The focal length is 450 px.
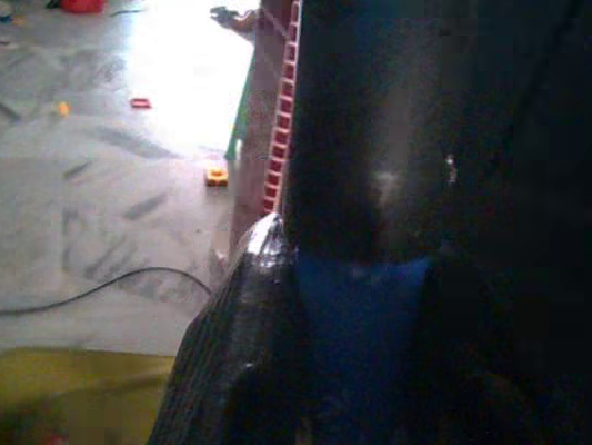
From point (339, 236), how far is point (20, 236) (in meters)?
1.29

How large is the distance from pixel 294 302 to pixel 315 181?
0.058 ft

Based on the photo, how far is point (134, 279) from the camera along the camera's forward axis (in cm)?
110.4

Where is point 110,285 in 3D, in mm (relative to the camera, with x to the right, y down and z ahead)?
(-437, 147, 1077)

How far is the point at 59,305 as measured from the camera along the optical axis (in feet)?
3.32

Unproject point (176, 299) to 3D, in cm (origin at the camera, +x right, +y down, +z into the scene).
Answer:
(-28.2, 18.1, 107.6)

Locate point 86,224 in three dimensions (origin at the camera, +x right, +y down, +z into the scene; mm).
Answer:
(-564, 4, 1223)

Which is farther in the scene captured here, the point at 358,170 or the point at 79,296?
the point at 79,296

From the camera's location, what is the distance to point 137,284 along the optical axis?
3.586ft

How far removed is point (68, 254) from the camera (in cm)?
113.2

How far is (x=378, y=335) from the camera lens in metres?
0.07

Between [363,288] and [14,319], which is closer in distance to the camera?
[363,288]

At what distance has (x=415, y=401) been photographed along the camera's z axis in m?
0.07

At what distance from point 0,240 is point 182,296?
1.574ft

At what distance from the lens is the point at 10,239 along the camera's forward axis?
1.14 m

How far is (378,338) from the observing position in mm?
68

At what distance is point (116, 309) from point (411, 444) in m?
1.06

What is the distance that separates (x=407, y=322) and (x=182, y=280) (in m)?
1.10

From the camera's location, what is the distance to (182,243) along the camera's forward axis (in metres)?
1.23

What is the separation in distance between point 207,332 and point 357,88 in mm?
37

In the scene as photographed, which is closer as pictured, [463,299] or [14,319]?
[463,299]
